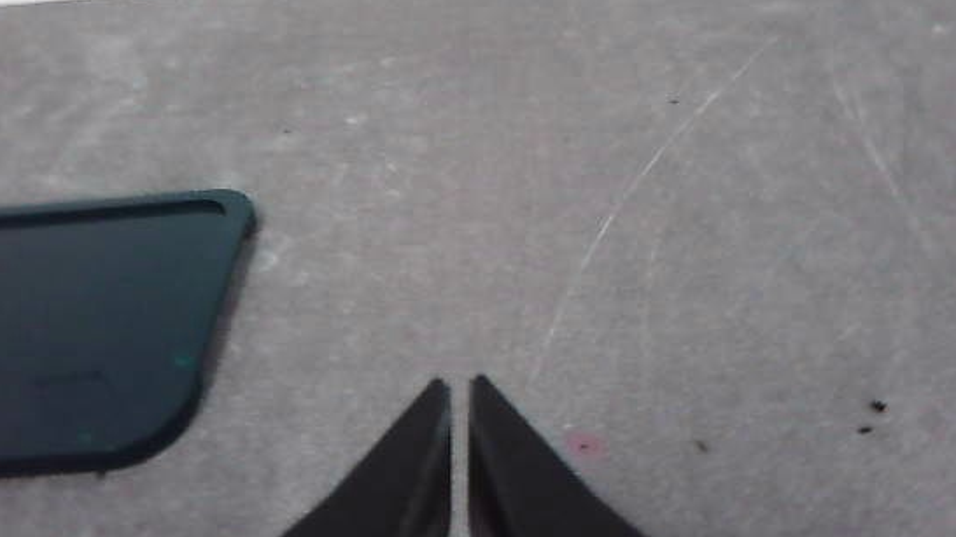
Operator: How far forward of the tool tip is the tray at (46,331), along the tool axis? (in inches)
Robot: 6.9 inches
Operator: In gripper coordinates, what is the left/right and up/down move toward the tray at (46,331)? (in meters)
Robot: 0.164 meters left and 0.086 meters down
